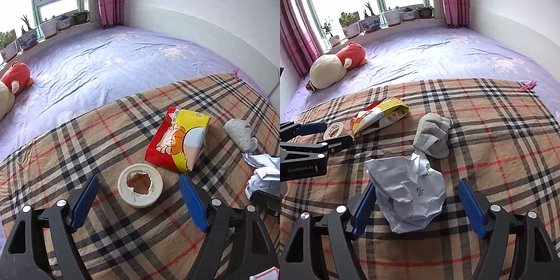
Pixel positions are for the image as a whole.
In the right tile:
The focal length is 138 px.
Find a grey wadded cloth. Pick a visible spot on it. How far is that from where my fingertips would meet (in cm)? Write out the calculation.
Where the fingertips would meet: at (420, 183), depth ≈ 12.9 cm
Grey wadded cloth: at (434, 134), depth ≈ 13.7 cm
Forward = object depth − fingertip depth = 13.7 − 12.9 = 0.8 cm
Right of the fingertips ≈ 1.4 cm
Down from the fingertips ≈ -4.7 cm
Total distance = √(forward² + right² + down²) = √(0.8² + 1.4² + (-4.7)²) = 5.0 cm
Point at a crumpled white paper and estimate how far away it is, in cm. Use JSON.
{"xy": [410, 191], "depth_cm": 9.3}
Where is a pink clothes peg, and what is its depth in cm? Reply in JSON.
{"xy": [527, 86], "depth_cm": 20.5}
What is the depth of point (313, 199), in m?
0.13
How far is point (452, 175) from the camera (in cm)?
13.0
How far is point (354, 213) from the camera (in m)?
0.07
